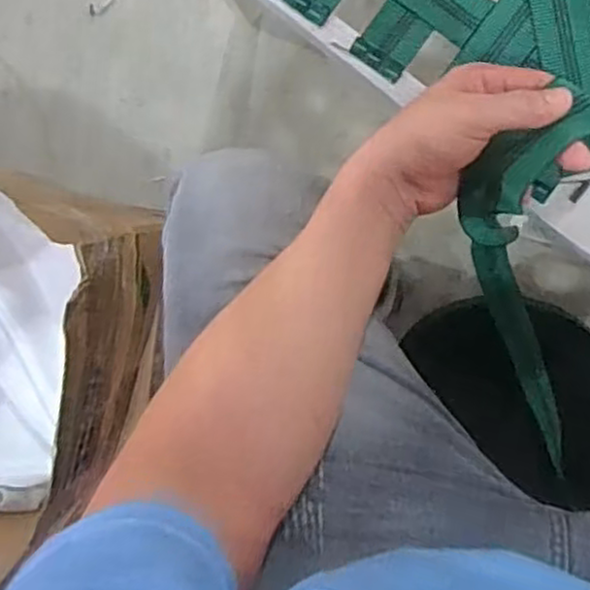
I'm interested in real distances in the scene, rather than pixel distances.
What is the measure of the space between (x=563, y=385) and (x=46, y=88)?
2.787ft

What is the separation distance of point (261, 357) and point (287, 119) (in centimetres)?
63.5

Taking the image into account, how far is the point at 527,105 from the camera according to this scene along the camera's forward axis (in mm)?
428

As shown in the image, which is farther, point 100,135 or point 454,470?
point 100,135

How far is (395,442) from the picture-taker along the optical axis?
48.6 centimetres

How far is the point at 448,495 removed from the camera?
48.8cm

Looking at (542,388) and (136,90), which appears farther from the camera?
(136,90)

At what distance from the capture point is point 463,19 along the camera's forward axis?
1.743 ft

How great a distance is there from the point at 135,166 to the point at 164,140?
0.195 feet

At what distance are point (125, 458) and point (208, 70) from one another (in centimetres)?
73.1

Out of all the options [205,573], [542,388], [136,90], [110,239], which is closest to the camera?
[205,573]

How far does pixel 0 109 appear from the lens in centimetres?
106.2

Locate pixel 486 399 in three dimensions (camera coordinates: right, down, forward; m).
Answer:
(0.246, 0.131, 0.920)

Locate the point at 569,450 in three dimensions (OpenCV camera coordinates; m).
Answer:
(0.343, 0.192, 0.902)

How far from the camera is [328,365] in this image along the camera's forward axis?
429 millimetres

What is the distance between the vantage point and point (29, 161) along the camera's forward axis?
3.518 ft

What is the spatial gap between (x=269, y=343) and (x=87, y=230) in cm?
35.6

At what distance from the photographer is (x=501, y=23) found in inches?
20.73

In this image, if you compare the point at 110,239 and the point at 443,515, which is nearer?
the point at 443,515

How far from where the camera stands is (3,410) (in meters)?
0.898

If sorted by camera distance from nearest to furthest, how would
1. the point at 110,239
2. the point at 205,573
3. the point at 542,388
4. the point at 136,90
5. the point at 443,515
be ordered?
the point at 205,573 → the point at 443,515 → the point at 110,239 → the point at 542,388 → the point at 136,90

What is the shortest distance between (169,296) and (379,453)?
0.179 m

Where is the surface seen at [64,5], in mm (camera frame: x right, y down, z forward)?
(-346, -435, 1031)
